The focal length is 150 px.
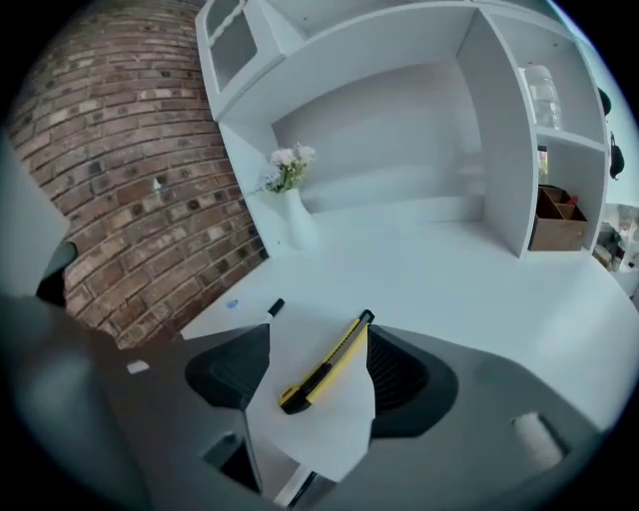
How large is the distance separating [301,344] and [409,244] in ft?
1.127

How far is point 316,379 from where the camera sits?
0.464 feet

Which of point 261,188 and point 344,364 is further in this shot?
point 261,188

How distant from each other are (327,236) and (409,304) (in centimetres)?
39.8

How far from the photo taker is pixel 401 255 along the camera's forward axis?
32.5 cm

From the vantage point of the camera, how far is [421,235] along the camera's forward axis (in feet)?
1.237

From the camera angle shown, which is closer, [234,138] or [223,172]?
[234,138]

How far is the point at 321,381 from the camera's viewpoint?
139 millimetres

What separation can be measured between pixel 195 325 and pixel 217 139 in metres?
0.654

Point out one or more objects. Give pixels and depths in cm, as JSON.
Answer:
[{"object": "yellow-and-black utility knife", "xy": [325, 368], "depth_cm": 15.1}]

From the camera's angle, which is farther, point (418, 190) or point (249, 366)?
point (418, 190)

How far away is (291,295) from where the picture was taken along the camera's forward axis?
1.021 feet

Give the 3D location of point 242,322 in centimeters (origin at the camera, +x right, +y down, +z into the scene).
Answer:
(-15.5, 14.1, 27.0)

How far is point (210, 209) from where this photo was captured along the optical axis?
45.8cm

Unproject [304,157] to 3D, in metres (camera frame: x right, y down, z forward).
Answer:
(-0.041, -0.265, 0.374)

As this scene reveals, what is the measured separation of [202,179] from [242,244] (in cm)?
28.9

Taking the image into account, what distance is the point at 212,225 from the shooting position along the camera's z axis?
0.468 metres

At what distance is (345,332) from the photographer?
19.4cm
